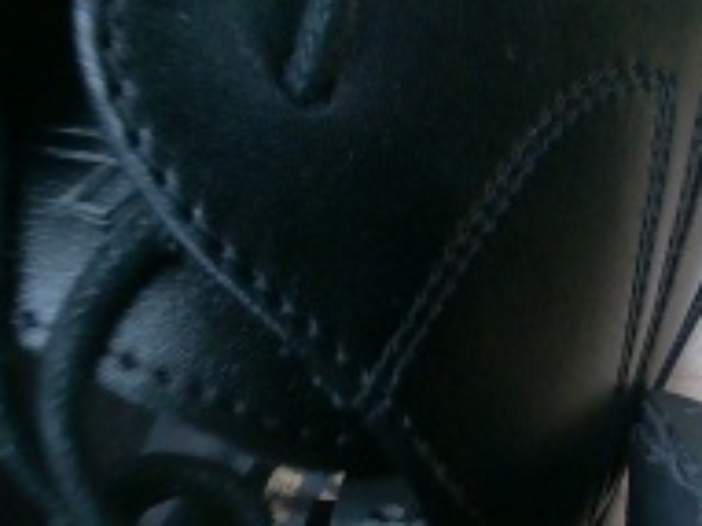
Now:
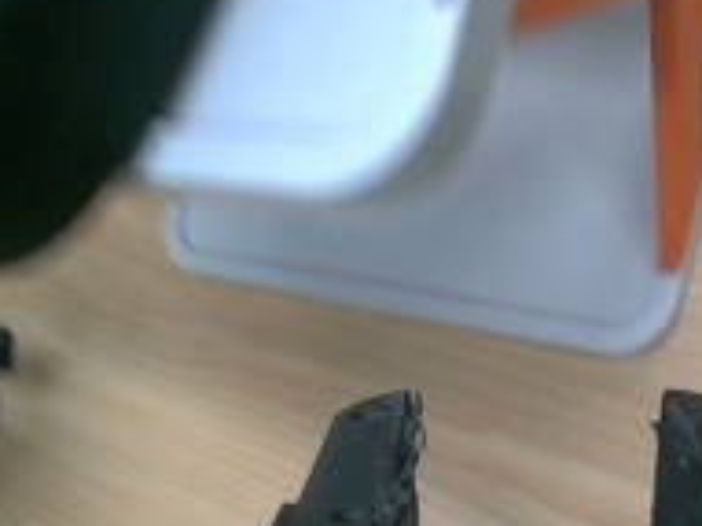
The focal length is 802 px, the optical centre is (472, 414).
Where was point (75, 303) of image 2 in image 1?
out of view
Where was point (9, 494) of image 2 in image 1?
out of view
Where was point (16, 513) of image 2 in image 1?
out of view
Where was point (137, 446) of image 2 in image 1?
out of view
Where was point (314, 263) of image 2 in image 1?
out of view
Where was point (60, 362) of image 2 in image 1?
out of view
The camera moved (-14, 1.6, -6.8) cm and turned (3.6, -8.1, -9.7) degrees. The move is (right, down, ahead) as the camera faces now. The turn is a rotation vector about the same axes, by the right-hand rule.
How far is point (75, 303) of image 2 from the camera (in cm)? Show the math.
In image 1: out of view, so can't triangulate
Depth ~ 41.2 cm
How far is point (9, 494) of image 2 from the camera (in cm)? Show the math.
In image 1: out of view, so can't triangulate
Depth ~ 42.7 cm
